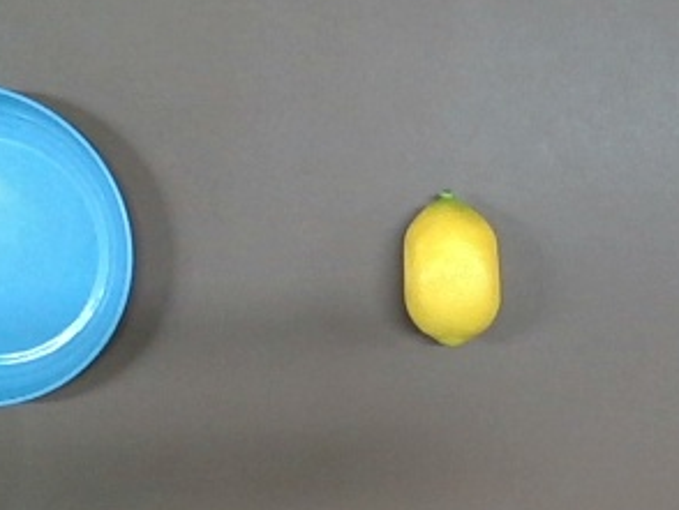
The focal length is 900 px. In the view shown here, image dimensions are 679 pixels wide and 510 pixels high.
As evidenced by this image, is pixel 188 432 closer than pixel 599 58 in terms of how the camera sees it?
No

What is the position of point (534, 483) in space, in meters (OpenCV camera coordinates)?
(0.129, 0.151, 0.572)

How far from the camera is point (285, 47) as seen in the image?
57.5 cm

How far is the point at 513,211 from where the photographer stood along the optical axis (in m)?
0.564

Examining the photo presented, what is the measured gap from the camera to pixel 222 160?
0.584 m

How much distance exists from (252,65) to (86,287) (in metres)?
0.173

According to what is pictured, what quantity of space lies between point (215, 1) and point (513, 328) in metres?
0.274

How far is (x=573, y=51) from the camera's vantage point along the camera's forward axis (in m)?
0.553

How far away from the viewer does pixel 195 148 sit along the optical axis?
0.586 m

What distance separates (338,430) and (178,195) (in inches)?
7.12

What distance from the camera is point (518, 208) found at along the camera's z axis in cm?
56.3

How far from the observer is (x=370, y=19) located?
1.863 feet

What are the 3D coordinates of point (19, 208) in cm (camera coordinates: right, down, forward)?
(-19.5, -2.7, 59.2)

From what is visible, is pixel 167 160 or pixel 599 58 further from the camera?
pixel 167 160

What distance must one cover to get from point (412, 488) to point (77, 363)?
225mm

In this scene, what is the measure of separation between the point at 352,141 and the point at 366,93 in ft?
0.102

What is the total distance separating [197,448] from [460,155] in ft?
0.841

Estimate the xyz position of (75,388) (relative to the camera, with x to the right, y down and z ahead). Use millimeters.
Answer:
(-169, 88, 605)

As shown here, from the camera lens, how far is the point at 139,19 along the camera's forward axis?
58.5 centimetres

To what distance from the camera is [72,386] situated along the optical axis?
605 mm
